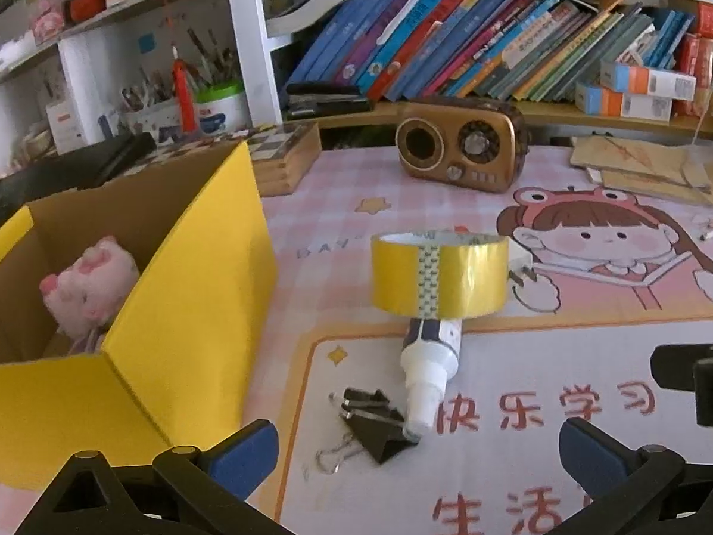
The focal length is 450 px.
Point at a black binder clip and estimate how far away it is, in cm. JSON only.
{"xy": [373, 424], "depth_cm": 22.1}
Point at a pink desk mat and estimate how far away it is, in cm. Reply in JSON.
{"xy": [539, 357], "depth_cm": 27.1}
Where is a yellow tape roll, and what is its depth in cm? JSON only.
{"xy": [439, 275], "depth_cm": 24.6}
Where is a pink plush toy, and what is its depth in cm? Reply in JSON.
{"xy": [89, 285], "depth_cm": 23.6}
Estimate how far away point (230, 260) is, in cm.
24.7
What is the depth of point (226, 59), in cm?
66.3
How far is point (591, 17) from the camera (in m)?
0.508
